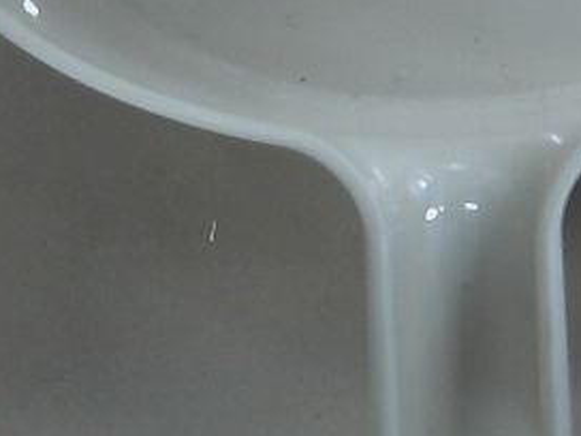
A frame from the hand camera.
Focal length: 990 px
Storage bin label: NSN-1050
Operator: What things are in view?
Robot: A glossy white object, a grey surface
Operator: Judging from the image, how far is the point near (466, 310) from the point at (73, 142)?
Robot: 119 millimeters
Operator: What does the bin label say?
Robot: The bin label says NSN-1050.
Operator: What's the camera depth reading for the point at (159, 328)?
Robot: 235 millimeters
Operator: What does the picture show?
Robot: It shows a close-up of part of a glossy white object with a rounded, shallow section and a handle-like part, against a plain grey surface.
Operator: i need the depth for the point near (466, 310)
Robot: 153 millimeters
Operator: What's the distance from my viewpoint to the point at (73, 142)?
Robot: 238 millimeters
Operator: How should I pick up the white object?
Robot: Grip it by the straight, handle-like part and keep it steady as you lift.
